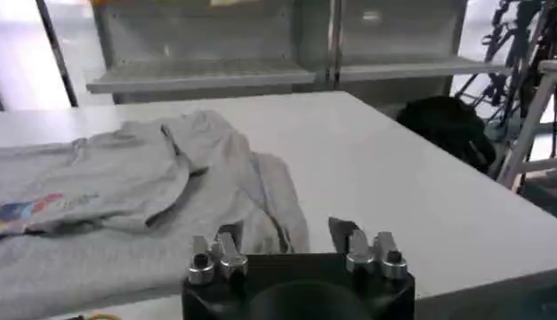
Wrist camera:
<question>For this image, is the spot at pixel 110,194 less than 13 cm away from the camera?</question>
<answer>No.</answer>
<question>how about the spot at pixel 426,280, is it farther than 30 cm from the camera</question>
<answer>No.</answer>
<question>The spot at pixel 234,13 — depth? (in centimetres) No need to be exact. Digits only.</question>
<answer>145</answer>
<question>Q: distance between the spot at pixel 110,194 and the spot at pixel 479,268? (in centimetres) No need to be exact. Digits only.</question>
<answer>37</answer>
